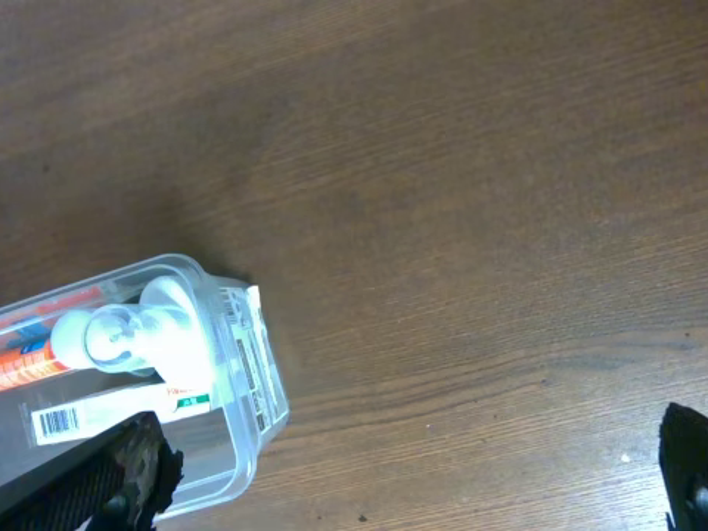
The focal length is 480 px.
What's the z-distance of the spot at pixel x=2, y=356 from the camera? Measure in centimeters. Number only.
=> 36.3
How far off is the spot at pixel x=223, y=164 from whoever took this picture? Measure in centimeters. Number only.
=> 36.9
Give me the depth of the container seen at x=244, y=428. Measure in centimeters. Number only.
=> 26.2
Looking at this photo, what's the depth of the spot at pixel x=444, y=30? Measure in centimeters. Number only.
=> 34.1
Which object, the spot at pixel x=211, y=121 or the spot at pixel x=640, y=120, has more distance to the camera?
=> spot at pixel x=211, y=121
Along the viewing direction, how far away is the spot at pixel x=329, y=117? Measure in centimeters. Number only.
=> 35.4
